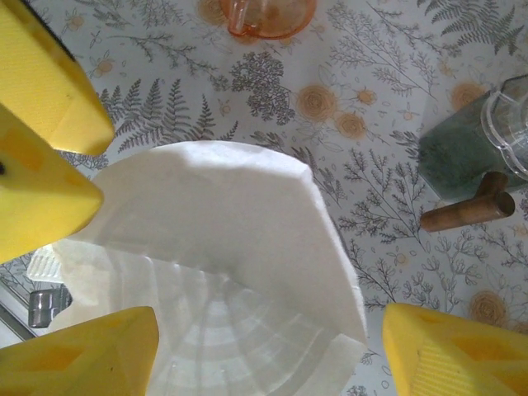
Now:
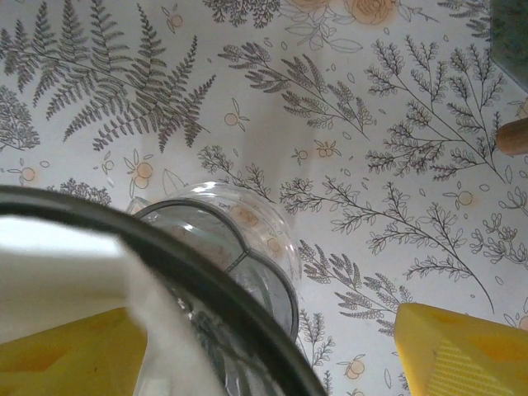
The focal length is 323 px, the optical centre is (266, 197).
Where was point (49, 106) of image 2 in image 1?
[122, 144]
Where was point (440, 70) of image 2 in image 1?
[388, 173]
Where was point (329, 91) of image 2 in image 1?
[319, 173]
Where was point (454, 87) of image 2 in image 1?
[397, 185]
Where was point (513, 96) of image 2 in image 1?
[431, 197]
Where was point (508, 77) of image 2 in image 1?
[428, 185]
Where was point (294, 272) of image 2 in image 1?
hidden
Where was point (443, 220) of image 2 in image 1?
[385, 271]
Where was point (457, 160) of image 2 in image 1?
[396, 232]
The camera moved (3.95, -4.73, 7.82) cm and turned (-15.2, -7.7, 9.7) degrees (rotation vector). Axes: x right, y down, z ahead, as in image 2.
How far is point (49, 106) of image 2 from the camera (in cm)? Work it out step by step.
Same point in image 1: (122, 144)
Lens distortion: small
Without the rotation = (122, 144) rotated by (15.2, 7.7, -9.7) degrees = (149, 78)
Parallax in x = 149 - 49 = 100 px
Pixels from centre = 149 - 266 = -117 px
Depth = (focal length × move right - pixels from centre × move ahead) / parallax = (323 × 3.95 - (-117) × 7.82) / 100 = (1275.85 - (-914.94)) / 100 = 2190.79 / 100 = 21.9 cm
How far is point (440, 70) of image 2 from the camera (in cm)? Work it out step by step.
Same point in image 1: (388, 173)
Lens distortion: small
Without the rotation = (388, 173) rotated by (15.2, 7.7, -9.7) degrees = (437, 51)
Parallax in y = 51 - 70 = -19 px
Pixels from centre = 51 - 197 = -146 px
Depth = (focal length × move down - pixels from centre × move ahead) / parallax = (323 × (-4.73) - (-146) × 7.82) / (-19) = (-1527.79 - (-1141.72)) / (-19) = -386.07 / (-19) = 20.3 cm
